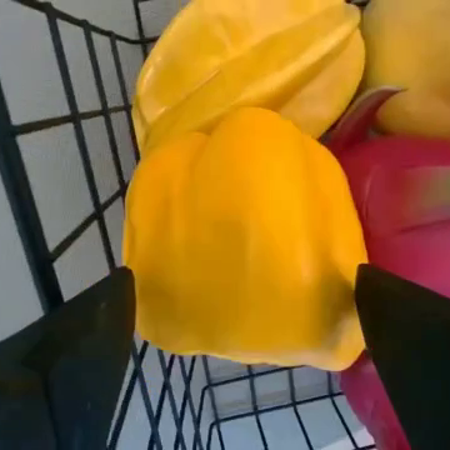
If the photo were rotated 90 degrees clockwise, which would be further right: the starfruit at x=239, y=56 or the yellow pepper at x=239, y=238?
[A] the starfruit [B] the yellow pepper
[A] the starfruit
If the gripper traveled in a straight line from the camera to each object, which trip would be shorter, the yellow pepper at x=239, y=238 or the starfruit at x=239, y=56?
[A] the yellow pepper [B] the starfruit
[A] the yellow pepper
